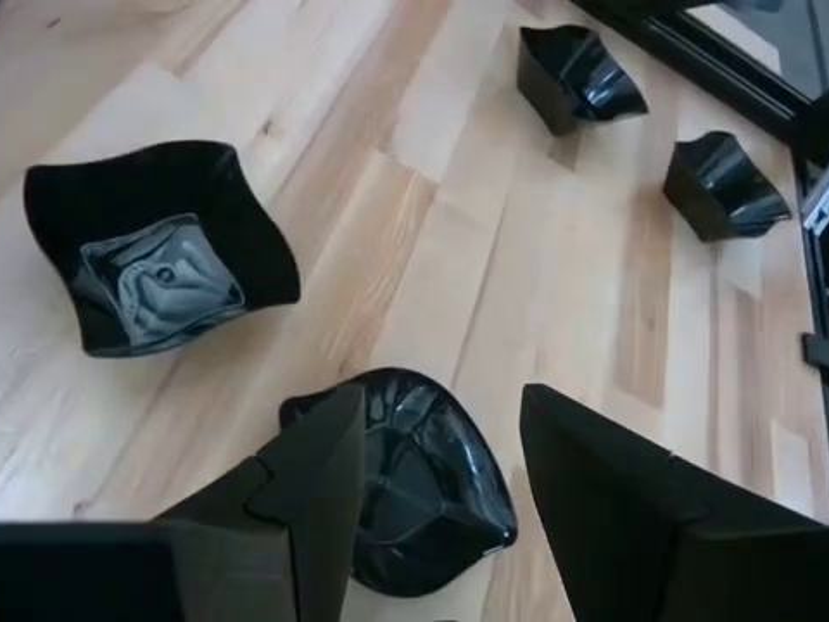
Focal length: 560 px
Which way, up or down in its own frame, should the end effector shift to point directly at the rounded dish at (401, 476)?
down
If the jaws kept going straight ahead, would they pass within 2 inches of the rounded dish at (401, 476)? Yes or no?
no
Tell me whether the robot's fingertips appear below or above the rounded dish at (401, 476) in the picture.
above
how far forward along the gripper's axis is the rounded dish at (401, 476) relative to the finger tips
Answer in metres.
~0.096 metres
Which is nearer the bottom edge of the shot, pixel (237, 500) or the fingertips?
pixel (237, 500)
